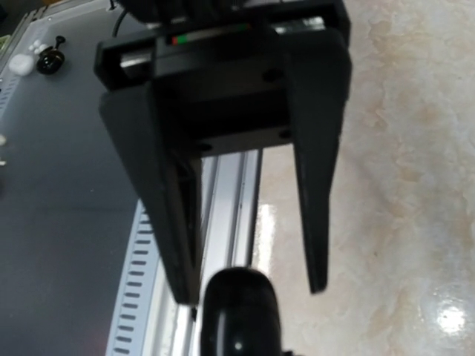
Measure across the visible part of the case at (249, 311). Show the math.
True size ~ 1.9 cm
Endpoints: (202, 311), (278, 311)
Apparent size = 278 - 202 = 76 px
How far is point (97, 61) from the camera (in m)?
0.142
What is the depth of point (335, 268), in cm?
30.8
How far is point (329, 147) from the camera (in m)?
0.121
